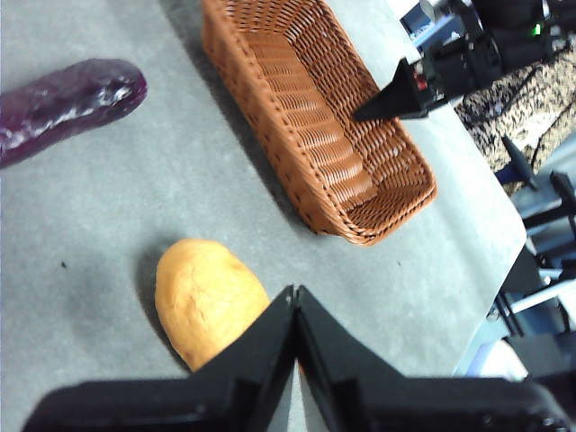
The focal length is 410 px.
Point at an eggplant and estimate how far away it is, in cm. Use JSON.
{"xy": [67, 108], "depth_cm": 24.9}
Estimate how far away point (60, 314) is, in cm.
22.7
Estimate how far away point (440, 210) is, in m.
0.601
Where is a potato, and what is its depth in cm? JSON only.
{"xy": [208, 298], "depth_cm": 22.8}
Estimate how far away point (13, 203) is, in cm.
23.7
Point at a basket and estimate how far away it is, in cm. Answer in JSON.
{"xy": [315, 118], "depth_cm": 46.6}
